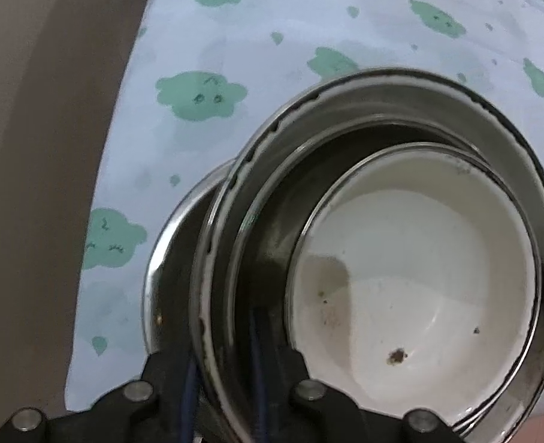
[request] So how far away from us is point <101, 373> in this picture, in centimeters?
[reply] ~21.4cm
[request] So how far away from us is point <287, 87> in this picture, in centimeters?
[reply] ~27.6cm
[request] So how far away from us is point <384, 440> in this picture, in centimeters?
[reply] ~7.0cm
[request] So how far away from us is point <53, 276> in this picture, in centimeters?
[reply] ~63.0cm
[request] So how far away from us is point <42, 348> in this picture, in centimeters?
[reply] ~58.1cm
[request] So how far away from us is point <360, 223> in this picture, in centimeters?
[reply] ~15.2cm
